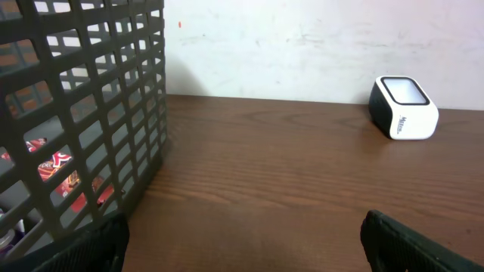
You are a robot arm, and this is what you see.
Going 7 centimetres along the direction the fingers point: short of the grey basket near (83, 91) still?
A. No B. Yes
B

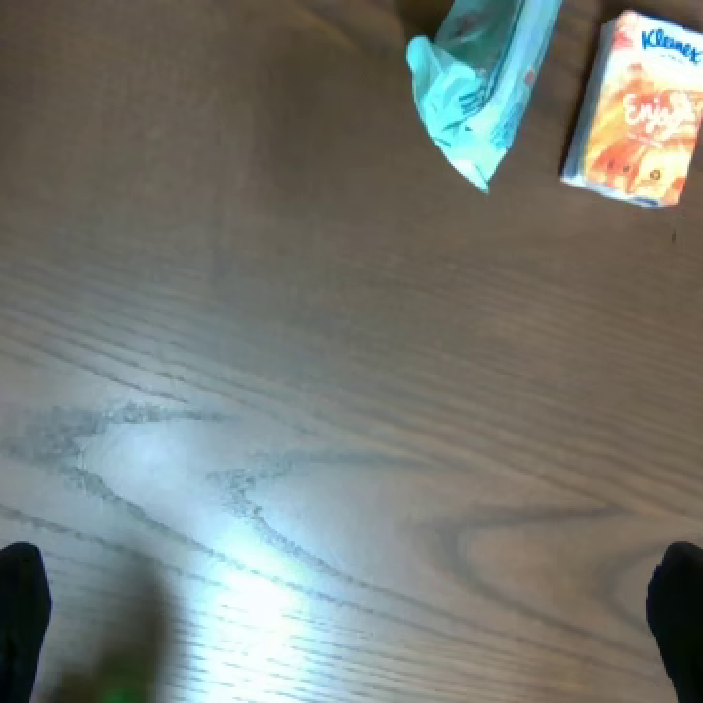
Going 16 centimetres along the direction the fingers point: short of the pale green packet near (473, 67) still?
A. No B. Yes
B

